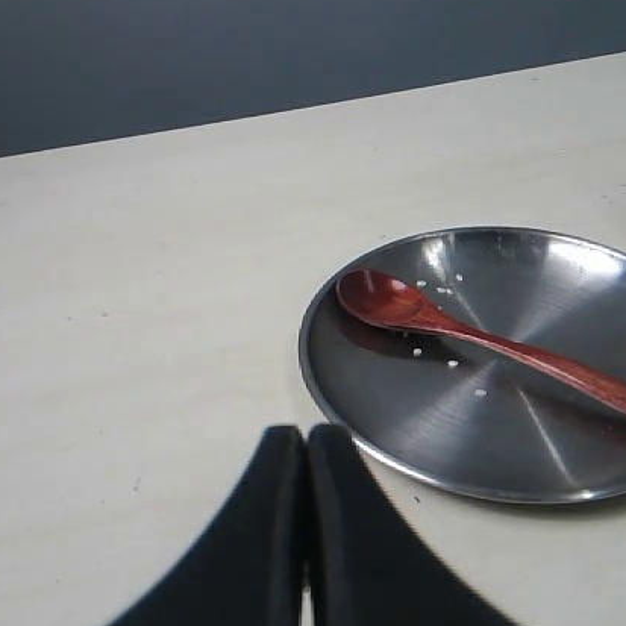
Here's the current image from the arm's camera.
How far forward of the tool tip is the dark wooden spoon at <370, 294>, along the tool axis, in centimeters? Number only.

28.0

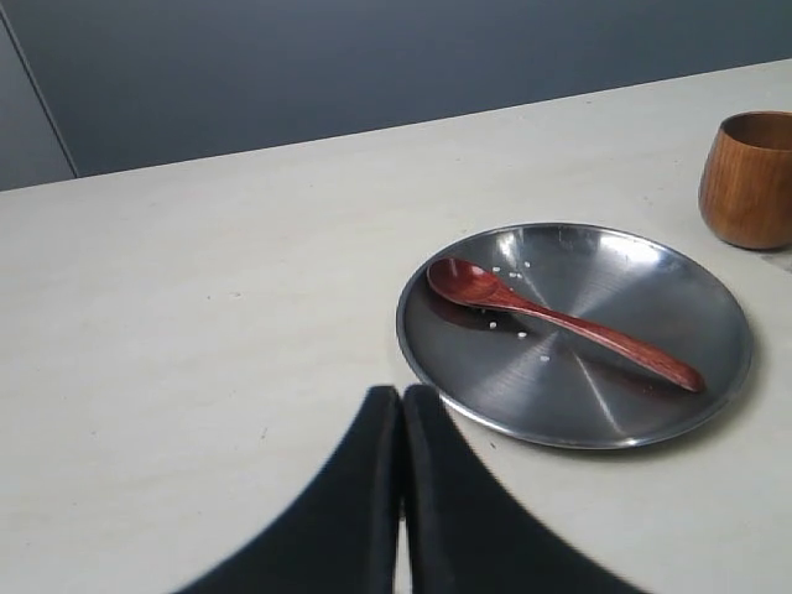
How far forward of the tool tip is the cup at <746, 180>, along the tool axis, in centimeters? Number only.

28.6

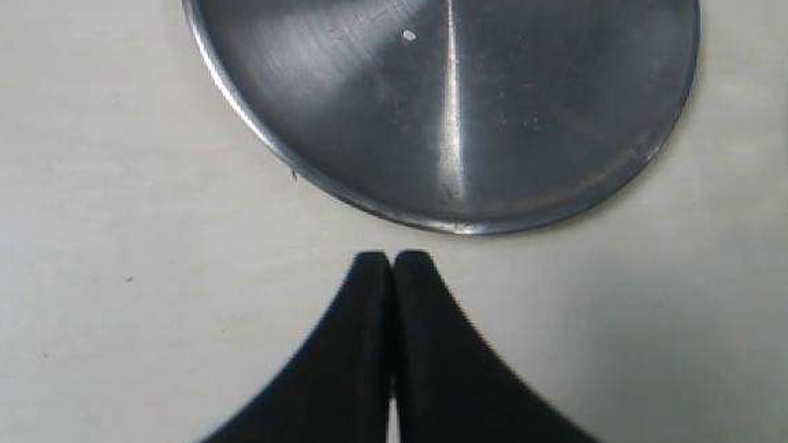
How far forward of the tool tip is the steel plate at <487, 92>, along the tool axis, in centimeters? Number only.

13.9

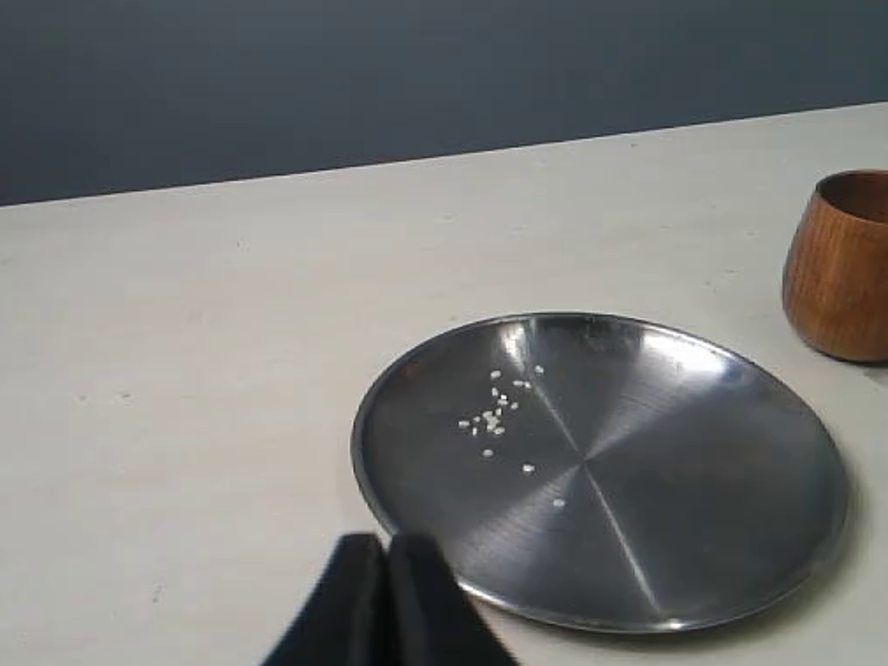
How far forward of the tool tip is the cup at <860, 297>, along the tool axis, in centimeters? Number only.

28.6

